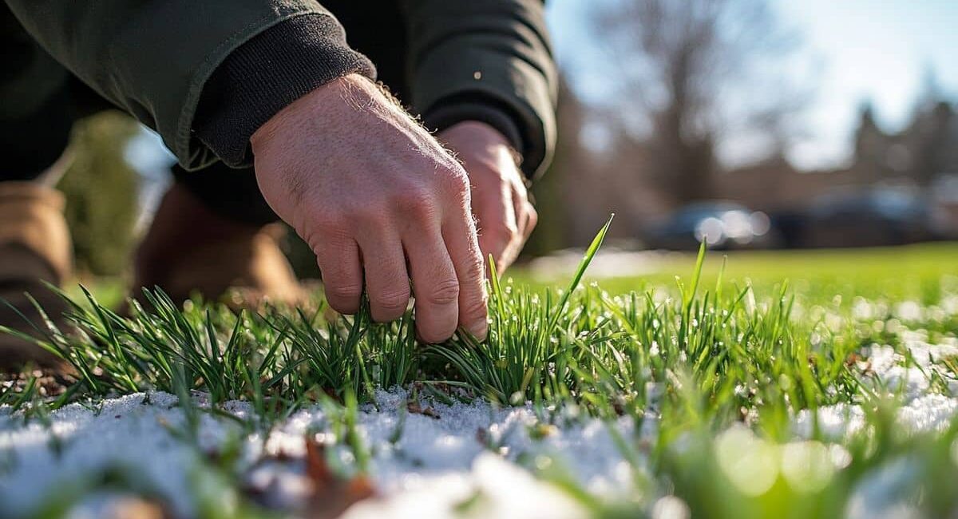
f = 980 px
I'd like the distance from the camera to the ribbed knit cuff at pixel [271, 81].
0.476 meters
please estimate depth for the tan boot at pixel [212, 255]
0.879 meters
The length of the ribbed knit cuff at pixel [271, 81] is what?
0.090 meters
